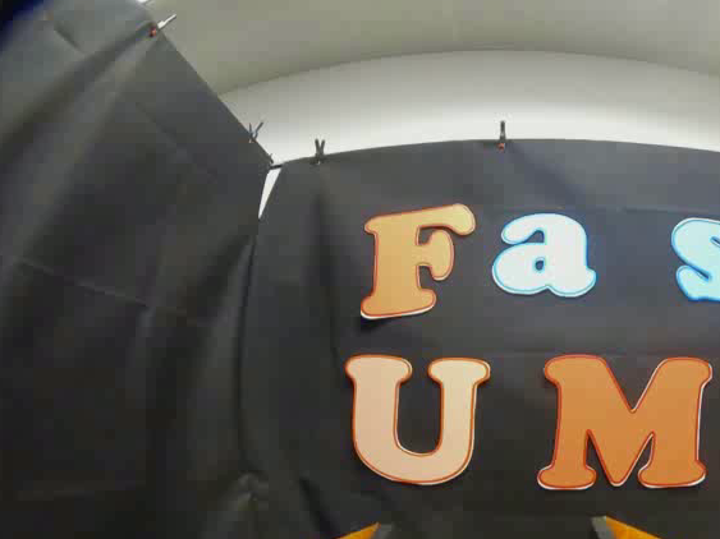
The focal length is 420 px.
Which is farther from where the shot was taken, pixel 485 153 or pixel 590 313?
pixel 485 153

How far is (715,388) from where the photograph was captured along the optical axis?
52.2 cm

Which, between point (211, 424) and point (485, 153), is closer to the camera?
point (211, 424)

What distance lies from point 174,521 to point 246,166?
93.9cm

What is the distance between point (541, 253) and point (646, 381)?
376 mm

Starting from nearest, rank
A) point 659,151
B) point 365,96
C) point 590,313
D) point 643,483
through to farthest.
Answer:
point 643,483, point 590,313, point 659,151, point 365,96

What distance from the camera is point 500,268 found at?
32.66 inches

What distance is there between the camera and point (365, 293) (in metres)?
0.932

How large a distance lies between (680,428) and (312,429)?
76.5 cm

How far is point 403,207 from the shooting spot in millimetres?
1013

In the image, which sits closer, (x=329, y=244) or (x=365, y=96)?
(x=329, y=244)

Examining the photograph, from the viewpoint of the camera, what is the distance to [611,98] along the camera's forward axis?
1381 mm

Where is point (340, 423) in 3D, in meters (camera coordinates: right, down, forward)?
(-0.054, 0.361, 0.809)

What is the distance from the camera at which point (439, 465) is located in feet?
2.245

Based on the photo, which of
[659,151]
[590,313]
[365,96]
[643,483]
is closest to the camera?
[643,483]

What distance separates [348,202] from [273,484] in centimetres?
80.5

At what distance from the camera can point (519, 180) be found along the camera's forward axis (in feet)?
3.041

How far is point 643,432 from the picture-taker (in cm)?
54.8

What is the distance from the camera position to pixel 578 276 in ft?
2.459

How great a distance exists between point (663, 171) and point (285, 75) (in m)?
2.083

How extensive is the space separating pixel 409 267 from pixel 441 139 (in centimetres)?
51.3

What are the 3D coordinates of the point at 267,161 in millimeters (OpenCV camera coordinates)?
(-290, -369, 1176)

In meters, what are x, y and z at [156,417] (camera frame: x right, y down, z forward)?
(-0.385, 0.264, 0.626)
